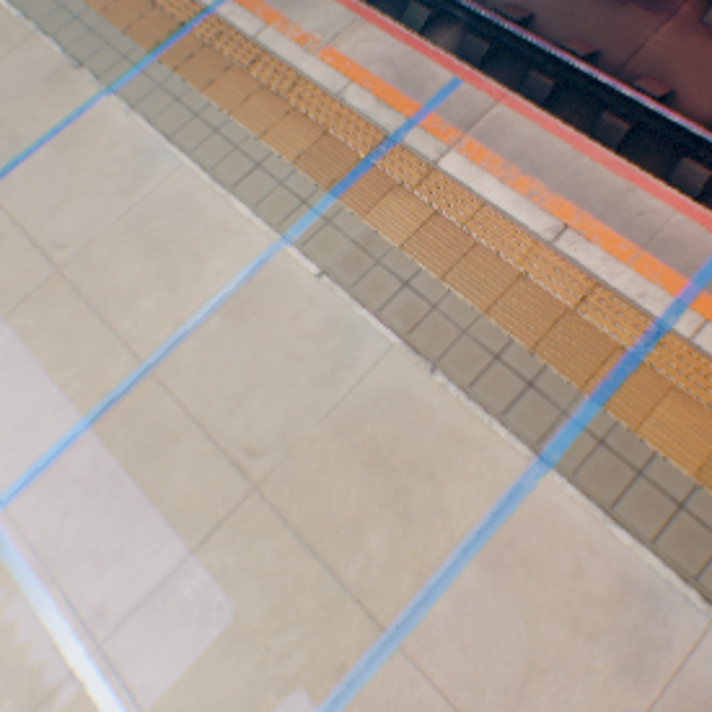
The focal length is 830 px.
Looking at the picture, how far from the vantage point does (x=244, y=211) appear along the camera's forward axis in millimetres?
7760

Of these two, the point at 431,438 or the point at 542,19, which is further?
the point at 542,19

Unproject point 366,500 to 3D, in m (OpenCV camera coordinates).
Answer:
(0.11, 1.02, 6.37)

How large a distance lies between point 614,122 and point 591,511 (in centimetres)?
440

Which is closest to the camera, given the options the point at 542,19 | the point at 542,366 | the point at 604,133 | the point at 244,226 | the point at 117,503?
the point at 542,366

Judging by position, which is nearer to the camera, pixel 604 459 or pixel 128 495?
pixel 604 459

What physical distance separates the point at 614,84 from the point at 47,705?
24.1 ft

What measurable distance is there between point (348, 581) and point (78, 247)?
162 inches

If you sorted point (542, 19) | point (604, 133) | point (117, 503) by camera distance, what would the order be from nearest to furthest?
point (117, 503)
point (604, 133)
point (542, 19)

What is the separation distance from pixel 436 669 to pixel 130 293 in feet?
13.5

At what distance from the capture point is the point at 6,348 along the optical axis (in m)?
7.82

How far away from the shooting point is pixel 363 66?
810 centimetres

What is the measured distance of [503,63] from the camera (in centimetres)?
919

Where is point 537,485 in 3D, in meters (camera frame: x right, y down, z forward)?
(1.33, 0.89, 6.06)

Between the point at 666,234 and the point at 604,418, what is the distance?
1.67 metres

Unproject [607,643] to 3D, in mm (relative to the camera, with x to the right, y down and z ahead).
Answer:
(1658, 1821, 5568)

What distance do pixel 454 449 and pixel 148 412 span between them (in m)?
2.57

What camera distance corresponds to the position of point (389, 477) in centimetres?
639

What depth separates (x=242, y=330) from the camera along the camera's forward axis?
7232 mm

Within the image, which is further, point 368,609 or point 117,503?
point 117,503

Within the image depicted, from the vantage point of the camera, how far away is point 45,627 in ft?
22.0

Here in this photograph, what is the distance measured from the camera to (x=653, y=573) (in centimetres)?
563

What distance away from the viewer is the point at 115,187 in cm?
825
